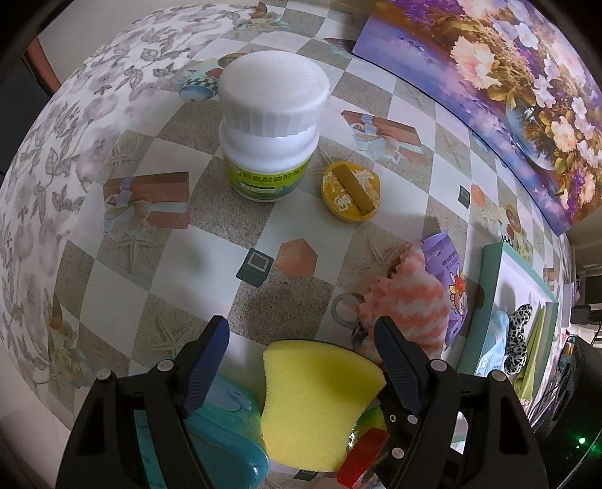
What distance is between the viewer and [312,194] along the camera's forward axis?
0.596 feet

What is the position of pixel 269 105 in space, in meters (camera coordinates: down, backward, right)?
(-0.060, -0.076, -0.012)

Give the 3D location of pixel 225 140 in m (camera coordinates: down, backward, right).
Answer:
(-0.062, -0.106, -0.039)

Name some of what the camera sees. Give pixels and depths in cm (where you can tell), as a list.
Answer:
- red tape roll [363, 459]
- teal plastic container [229, 432]: 7.8 cm
- green label [266, 181]: 13.0 cm
- yellow round lid [351, 190]: 16.9 cm

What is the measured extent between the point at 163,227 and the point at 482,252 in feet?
1.074

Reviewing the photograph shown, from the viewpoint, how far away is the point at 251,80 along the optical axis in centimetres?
7.5

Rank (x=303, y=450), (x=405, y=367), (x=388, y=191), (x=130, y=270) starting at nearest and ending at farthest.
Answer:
(x=405, y=367) < (x=303, y=450) < (x=130, y=270) < (x=388, y=191)

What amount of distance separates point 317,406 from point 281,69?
0.589ft

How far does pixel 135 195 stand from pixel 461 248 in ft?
1.053

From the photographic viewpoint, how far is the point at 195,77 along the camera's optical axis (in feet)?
0.583

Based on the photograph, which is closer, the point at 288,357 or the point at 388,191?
the point at 288,357

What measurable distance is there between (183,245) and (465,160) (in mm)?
332

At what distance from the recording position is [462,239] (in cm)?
20.5

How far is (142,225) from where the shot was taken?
0.155m

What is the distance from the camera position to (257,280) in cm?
16.6

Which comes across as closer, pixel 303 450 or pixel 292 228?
pixel 303 450

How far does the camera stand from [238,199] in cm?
17.1

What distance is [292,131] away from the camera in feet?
0.302
